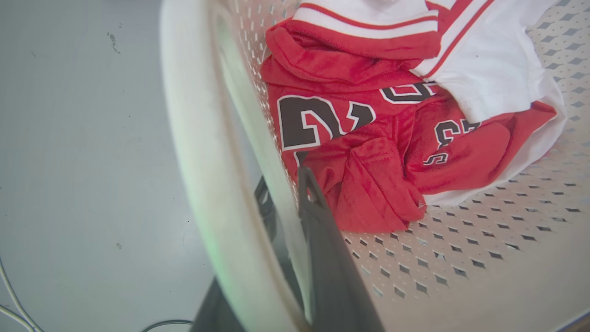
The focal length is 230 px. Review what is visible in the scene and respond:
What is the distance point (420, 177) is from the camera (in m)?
0.206

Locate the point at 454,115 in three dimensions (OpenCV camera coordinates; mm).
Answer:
(139, -37, 195)

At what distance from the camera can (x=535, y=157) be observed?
19.6 cm

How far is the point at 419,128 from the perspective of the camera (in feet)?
0.681

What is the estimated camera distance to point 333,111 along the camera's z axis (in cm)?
21.4

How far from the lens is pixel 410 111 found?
8.16 inches

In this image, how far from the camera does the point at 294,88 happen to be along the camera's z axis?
22.0 cm

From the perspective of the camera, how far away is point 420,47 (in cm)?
18.4

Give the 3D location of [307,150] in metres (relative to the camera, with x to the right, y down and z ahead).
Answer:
(0.013, -0.008, 0.221)

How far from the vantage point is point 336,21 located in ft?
0.633

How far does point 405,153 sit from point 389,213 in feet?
0.193

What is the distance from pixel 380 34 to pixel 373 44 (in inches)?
0.45

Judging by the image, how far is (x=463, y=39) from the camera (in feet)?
0.604

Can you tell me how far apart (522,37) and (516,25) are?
1.2cm

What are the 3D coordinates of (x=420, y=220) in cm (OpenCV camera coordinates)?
(11.6, 5.7, 20.7)

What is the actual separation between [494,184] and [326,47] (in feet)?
0.656

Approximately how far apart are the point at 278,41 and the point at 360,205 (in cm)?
16.7

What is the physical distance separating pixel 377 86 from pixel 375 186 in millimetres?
92
